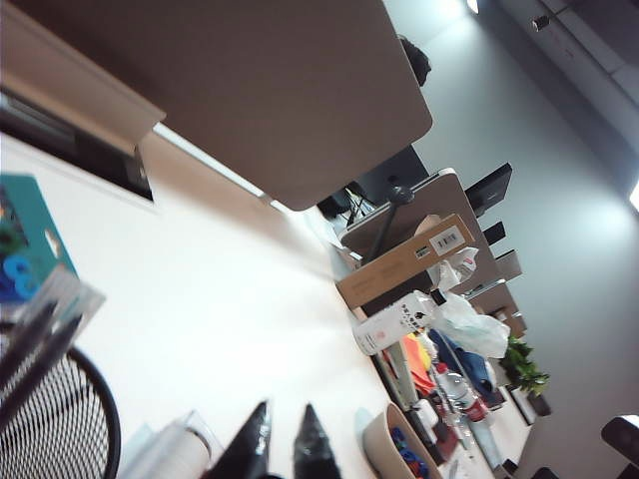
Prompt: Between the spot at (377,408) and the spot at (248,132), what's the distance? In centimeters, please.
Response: 51.1 centimeters.

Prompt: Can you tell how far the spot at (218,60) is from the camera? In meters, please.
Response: 0.548 meters.

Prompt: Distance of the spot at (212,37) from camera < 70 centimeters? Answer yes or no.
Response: Yes.

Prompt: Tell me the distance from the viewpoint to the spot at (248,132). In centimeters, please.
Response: 67.1 centimeters.

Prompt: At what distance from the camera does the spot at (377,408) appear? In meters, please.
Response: 0.790 meters.

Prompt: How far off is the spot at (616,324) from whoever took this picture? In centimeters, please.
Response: 410.6 centimeters.

